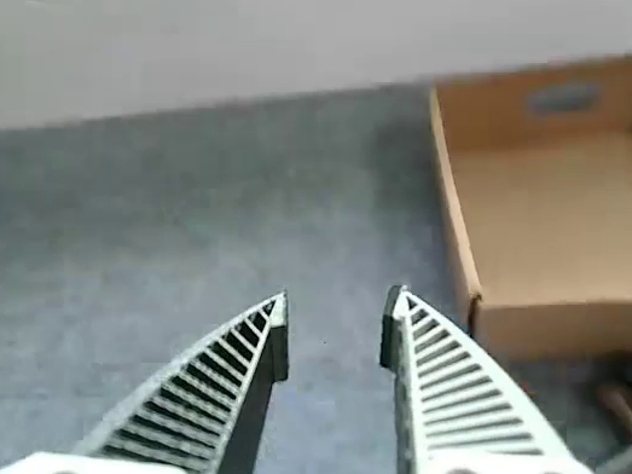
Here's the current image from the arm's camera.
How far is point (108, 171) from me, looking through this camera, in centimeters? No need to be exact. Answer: The camera is 46 centimeters from point (108, 171).
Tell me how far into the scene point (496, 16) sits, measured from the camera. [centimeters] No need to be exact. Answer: I'd say 47 centimeters.
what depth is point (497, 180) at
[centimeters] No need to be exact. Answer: I'd estimate 40 centimeters.
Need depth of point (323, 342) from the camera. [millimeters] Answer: Around 337 millimeters.
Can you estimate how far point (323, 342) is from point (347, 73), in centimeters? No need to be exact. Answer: Estimated: 28 centimeters.
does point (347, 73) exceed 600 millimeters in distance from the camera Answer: No
